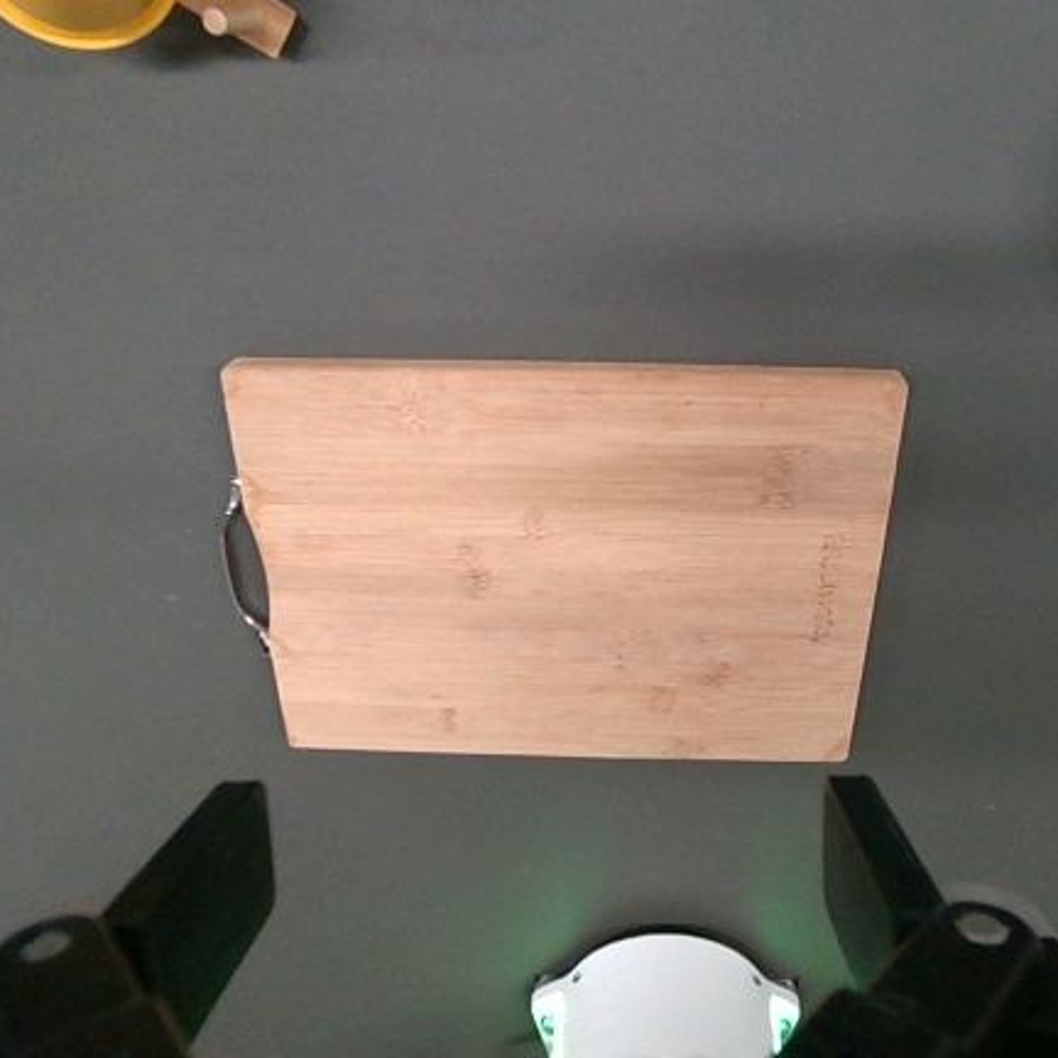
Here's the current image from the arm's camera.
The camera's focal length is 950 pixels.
Question: I'm wondering whether the bamboo cutting board is less wide than 150 mm.
Answer: No

Question: What distance separates the bamboo cutting board from the camera, in millimetres?
Answer: 497 mm

